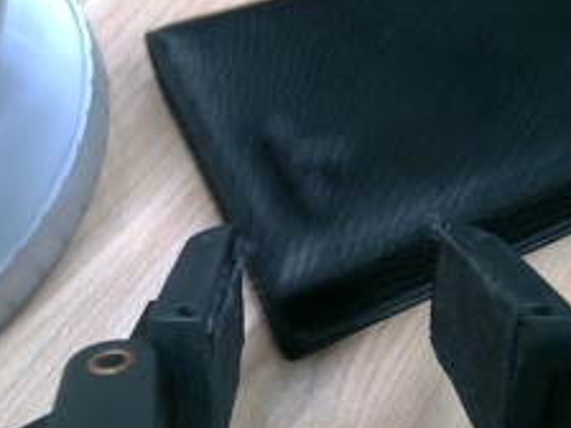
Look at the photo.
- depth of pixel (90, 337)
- 5.1 in
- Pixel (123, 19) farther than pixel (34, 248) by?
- 1.8 in
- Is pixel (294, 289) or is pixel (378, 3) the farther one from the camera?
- pixel (378, 3)
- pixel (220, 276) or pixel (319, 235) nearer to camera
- pixel (220, 276)
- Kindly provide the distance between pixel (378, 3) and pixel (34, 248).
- 4.2 in
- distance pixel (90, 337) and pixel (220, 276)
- 2.4 in
